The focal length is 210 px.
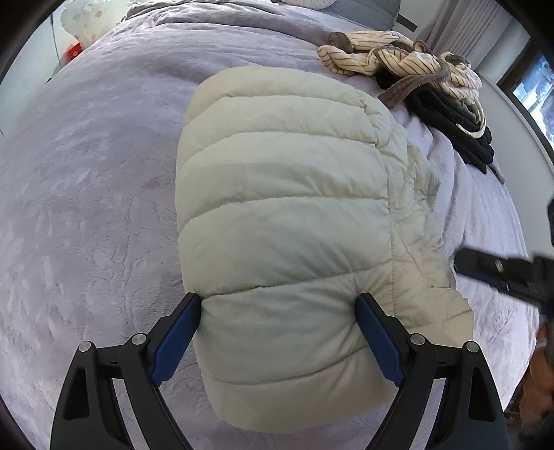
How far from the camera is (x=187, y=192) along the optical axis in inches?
4.49

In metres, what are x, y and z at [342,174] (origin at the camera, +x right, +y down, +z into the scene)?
(0.036, -0.035, 0.115)

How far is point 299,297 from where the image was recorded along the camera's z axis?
0.315 ft

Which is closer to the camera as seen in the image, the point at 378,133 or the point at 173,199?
the point at 378,133

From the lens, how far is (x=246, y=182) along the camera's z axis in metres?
0.104

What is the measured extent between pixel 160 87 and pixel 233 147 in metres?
0.310

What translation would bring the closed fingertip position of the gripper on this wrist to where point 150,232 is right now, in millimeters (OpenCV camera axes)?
(-121, -38, 45)

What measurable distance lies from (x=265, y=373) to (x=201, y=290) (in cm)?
5.2

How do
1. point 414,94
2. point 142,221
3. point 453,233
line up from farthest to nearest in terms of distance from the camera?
point 414,94 > point 453,233 > point 142,221

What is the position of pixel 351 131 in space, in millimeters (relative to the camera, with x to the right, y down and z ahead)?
(50, -72, 128)

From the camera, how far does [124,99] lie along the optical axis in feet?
0.778

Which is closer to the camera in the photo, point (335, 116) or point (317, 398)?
point (317, 398)

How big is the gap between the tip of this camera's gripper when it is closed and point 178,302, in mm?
91

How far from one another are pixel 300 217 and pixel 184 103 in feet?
0.917

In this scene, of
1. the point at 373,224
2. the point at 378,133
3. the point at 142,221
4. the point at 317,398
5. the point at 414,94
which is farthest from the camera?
the point at 414,94

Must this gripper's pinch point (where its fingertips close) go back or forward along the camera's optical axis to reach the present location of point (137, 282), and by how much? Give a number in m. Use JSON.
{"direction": "forward", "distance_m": 0.026}

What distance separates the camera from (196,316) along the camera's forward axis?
0.096 meters

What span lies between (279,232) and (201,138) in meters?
0.083

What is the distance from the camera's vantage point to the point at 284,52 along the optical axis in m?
0.407

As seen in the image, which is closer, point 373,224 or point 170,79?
point 373,224

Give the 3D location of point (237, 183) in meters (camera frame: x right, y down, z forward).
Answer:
(-0.021, -0.026, 0.104)

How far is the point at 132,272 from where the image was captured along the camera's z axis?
15.8 cm

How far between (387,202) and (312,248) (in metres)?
0.069

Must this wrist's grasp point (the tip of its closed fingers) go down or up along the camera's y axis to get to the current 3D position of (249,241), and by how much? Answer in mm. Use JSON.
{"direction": "up", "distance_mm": 32}

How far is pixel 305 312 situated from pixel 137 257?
6.28 inches

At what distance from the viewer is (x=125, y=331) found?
13.6 centimetres

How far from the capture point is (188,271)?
0.110m
